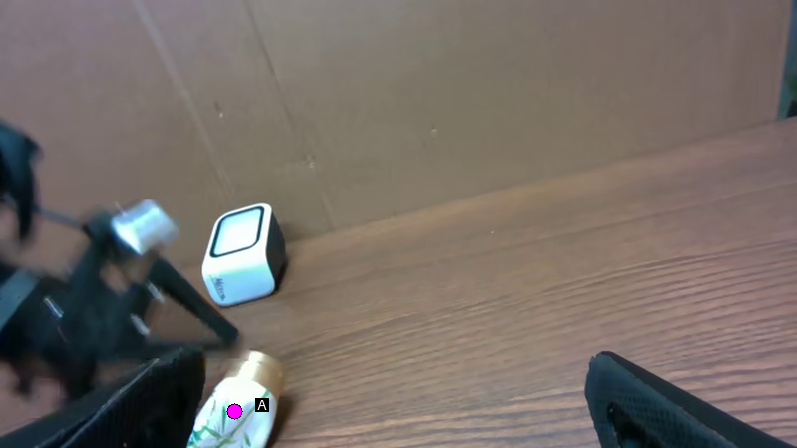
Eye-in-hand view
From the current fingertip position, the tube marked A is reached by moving 116 millimetres to the left, 173 millimetres down and 134 millimetres forward.
